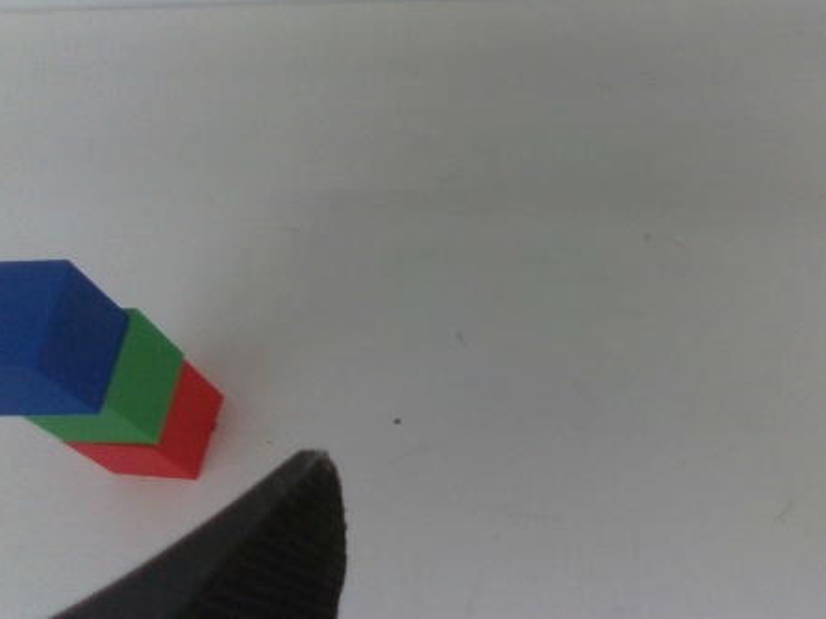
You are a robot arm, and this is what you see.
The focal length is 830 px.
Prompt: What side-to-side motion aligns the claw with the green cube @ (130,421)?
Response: It's 20.7 cm left.

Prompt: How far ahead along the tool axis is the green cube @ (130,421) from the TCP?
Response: 25.2 cm.

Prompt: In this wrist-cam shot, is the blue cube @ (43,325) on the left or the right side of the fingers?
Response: Left, no doubt.

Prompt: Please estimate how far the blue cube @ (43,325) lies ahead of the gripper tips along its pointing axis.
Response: Looks like 22.0 cm.

